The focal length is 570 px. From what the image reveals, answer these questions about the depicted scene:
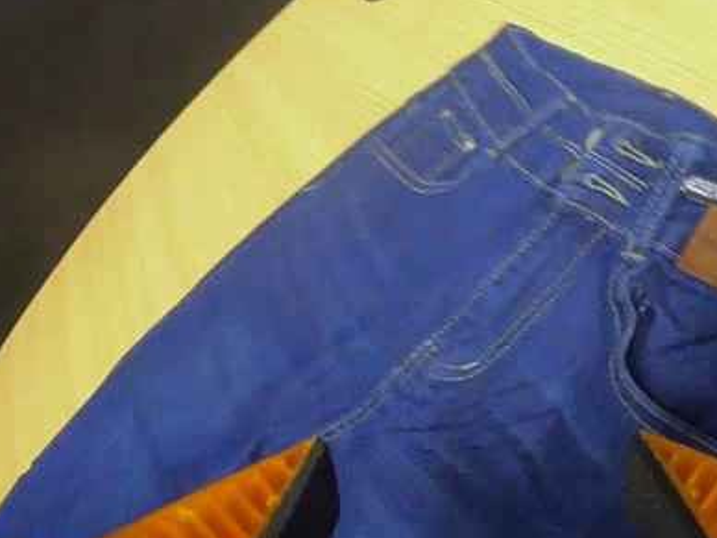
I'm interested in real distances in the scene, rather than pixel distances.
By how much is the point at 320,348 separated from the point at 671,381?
6.42 inches

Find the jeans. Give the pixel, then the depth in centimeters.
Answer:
[420, 330], 24.6 centimeters

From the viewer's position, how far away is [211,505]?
11.2 cm

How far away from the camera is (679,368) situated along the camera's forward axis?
0.176 m

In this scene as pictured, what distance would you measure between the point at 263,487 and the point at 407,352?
0.133 m

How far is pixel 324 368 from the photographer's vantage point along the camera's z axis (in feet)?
0.876

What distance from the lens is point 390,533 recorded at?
8.20 inches

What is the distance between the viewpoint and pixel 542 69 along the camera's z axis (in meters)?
0.275

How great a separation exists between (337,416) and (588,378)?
0.115m

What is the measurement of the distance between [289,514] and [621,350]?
0.468ft

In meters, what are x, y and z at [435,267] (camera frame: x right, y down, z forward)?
(0.035, -0.001, 0.257)

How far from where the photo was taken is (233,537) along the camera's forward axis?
0.325 feet

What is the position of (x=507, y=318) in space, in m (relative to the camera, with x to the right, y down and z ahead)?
(0.061, 0.024, 0.226)

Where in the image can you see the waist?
[680, 154]

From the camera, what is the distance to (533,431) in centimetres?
19.9

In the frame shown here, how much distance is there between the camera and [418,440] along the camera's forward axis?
223 mm
